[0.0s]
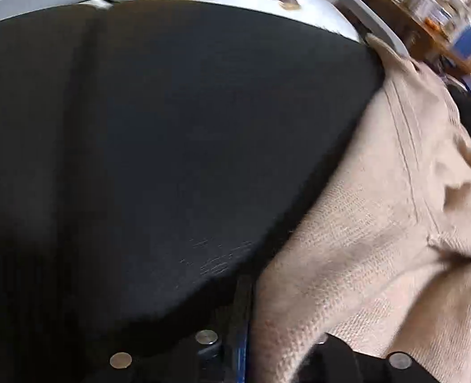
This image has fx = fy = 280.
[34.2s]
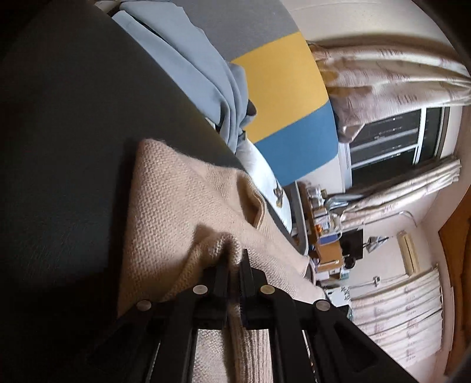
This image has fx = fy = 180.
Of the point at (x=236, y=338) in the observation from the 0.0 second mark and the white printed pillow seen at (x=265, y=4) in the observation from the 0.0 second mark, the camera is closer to the point at (x=236, y=338) in the observation from the 0.0 second mark.
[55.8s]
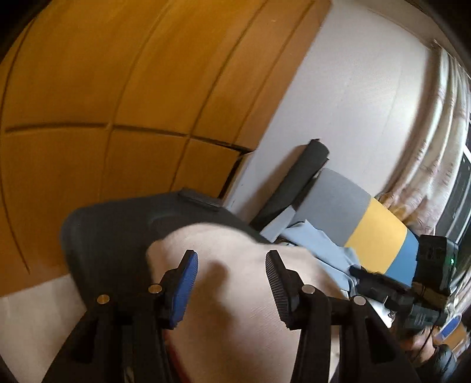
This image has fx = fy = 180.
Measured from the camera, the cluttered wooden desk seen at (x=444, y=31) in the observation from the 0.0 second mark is 83.7 cm away.
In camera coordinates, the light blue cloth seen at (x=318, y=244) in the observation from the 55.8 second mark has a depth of 81.9 cm.
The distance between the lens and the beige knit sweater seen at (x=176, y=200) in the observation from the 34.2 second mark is 10.8 cm.
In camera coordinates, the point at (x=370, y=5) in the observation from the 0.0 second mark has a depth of 91.6 cm.
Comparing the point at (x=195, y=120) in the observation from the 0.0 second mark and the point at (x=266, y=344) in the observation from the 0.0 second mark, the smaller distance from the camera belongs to the point at (x=266, y=344) in the observation from the 0.0 second mark.
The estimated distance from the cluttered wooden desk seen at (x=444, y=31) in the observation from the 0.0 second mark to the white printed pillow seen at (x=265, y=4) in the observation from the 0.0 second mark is 100.8 cm.
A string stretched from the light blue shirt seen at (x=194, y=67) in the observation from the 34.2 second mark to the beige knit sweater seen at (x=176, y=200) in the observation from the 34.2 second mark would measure 43.9 cm.
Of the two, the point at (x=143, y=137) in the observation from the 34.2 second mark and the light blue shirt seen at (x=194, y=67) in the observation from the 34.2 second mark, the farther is the light blue shirt seen at (x=194, y=67) in the observation from the 34.2 second mark.
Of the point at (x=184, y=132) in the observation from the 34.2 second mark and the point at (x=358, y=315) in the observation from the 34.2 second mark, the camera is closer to the point at (x=184, y=132) in the observation from the 34.2 second mark.
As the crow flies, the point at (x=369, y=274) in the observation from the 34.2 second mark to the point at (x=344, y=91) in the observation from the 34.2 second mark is 295.9 cm.
